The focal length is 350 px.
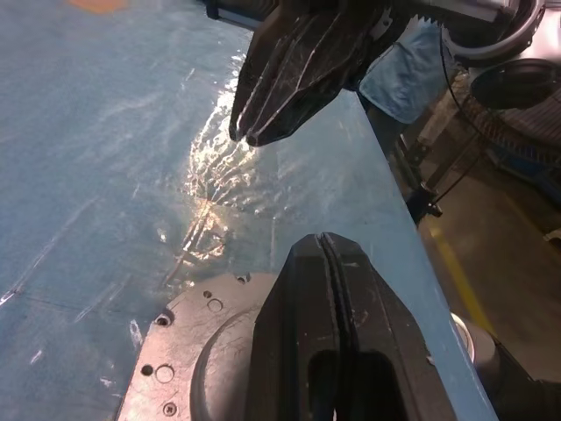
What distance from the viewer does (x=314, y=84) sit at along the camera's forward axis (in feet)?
0.328

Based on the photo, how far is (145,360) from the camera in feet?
0.404

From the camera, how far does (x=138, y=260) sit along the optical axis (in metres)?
0.172

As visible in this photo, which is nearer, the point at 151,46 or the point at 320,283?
the point at 320,283

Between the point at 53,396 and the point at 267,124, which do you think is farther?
the point at 53,396

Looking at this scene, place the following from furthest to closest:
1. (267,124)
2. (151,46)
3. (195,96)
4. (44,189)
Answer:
(151,46) → (195,96) → (44,189) → (267,124)

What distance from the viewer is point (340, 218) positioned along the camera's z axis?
0.261 m

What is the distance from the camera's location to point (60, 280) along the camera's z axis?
0.491 feet

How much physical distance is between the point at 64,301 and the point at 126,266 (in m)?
0.031

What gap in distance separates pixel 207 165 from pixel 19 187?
114 mm

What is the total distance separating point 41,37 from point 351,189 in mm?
311

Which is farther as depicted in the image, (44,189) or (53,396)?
(44,189)

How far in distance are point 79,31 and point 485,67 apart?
0.374m

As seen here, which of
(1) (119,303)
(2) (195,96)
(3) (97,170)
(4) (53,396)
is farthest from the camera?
(2) (195,96)

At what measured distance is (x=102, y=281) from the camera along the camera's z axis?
15.6cm

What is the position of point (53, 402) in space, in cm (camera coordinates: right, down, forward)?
(-7.9, 6.5, 11.7)

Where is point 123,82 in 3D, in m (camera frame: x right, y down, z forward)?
(-0.138, -0.115, 0.296)

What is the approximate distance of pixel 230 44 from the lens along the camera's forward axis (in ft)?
1.585

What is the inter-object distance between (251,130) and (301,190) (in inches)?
7.06

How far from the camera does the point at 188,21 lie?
49.2 cm

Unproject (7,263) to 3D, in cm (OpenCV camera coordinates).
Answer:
(-11.9, 2.2, 14.7)

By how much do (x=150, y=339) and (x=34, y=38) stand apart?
1.028 ft

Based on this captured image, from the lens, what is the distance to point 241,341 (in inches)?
4.38
